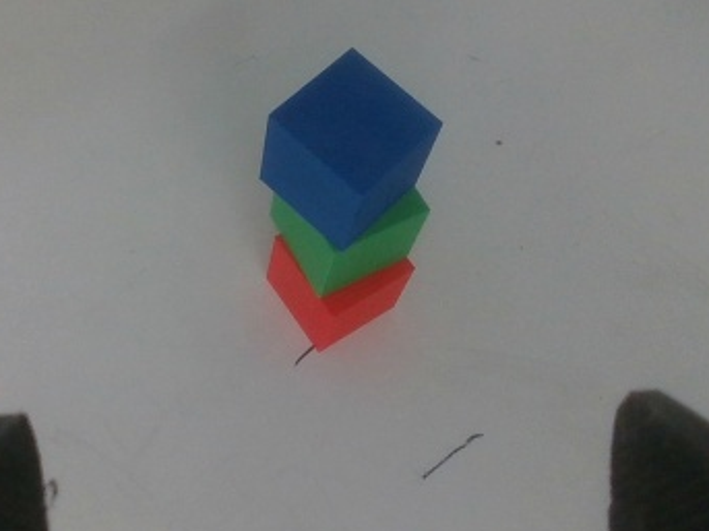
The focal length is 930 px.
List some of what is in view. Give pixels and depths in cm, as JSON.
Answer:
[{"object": "short stroke", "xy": [451, 457], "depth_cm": 46.5}, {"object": "blue cube", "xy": [348, 145], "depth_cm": 35.8}]

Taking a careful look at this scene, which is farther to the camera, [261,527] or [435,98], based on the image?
[435,98]

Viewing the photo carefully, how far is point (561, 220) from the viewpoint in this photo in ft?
1.767

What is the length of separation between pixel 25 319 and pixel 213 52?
0.199 meters

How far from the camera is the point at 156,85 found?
54.3 cm

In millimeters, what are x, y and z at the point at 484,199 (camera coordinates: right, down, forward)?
(74, -38, 538)

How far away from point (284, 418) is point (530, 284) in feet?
0.510

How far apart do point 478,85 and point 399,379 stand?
200 millimetres

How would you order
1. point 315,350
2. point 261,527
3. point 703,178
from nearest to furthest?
1. point 261,527
2. point 315,350
3. point 703,178

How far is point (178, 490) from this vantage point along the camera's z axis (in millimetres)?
440

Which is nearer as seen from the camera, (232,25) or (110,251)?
(110,251)

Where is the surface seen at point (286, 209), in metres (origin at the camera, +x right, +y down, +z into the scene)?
(-0.031, -0.025, 0.418)

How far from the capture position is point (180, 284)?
0.488 meters

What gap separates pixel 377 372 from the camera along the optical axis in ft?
1.577

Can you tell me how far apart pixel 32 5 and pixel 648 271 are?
39.5cm

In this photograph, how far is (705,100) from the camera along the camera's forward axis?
0.593 m

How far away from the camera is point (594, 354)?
1.647 feet

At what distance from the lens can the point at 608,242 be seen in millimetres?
535
